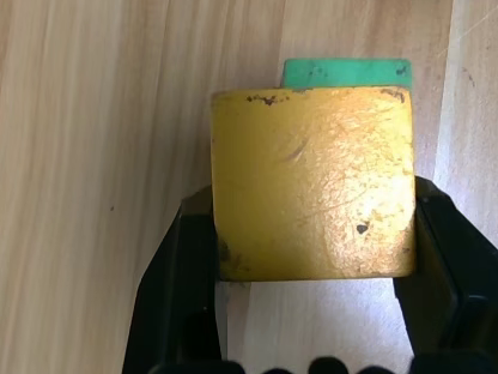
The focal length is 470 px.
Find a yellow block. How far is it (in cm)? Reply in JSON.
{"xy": [315, 175], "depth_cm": 9.9}
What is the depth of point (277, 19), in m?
0.234
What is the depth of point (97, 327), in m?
0.232
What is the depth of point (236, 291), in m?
0.229
